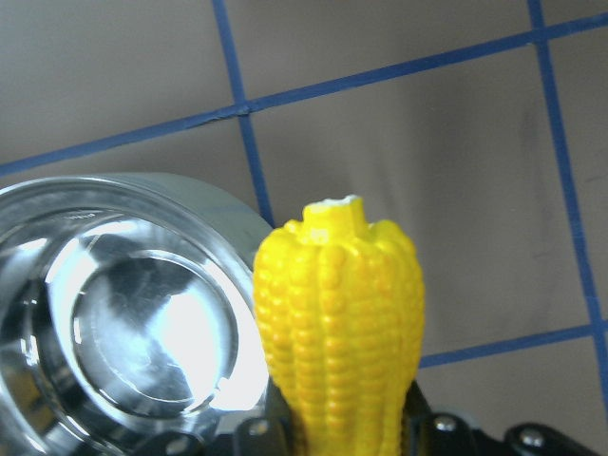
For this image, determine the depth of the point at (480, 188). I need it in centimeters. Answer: 34.9 cm.
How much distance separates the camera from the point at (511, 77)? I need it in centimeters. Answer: 33.8 cm.
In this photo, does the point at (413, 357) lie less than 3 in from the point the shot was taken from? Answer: Nope.
